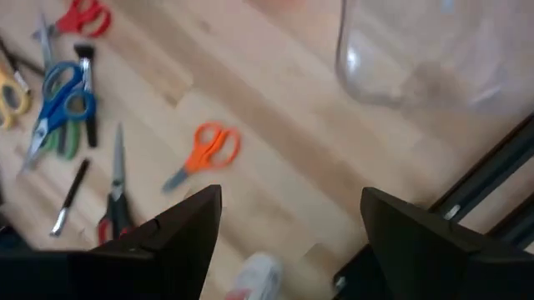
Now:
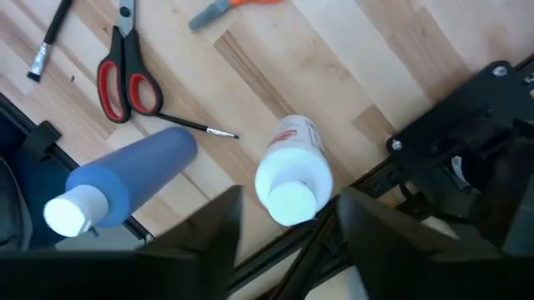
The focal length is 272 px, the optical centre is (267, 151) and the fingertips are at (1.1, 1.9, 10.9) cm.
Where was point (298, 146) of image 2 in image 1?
out of view
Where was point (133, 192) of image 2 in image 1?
out of view
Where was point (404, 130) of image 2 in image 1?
[350, 262]
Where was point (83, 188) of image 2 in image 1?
out of view
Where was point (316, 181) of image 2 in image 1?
out of view
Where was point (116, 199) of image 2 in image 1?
out of view
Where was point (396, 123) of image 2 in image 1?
[342, 256]
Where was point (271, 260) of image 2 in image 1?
out of view
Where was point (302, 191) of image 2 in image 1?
out of view
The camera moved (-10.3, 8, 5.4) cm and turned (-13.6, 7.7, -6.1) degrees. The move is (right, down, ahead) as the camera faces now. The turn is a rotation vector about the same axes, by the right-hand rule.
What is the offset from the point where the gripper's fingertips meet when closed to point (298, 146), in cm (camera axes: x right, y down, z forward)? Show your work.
Match in image 1: out of view, so can't triangulate
Estimated depth ≈ 17.2 cm
Right of the camera = (x - centre x) * depth / focal length = (298 - 267) * 17.2 / 272 = 2.0 cm
Down from the camera = (y - centre y) * depth / focal length = (146 - 151) * 17.2 / 272 = -0.3 cm
Offset = (right, down, depth) - fingertips = (2.0, -0.3, 17.2) - (1.1, 1.9, 10.9) = (0.9, -2.2, 6.3) cm
Between the fingers? no
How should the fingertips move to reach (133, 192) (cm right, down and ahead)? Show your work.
Match in image 1: out of view, so can't triangulate
Estimated depth ≈ 19.7 cm
Right of the camera ≈ -9.9 cm
Down from the camera ≈ 3.0 cm
Offset = (right, down, depth) - fingertips = (-9.9, 3.0, 19.7) - (1.1, 1.9, 10.9) = (-11.0, 1.1, 8.8) cm
Between the fingers? no
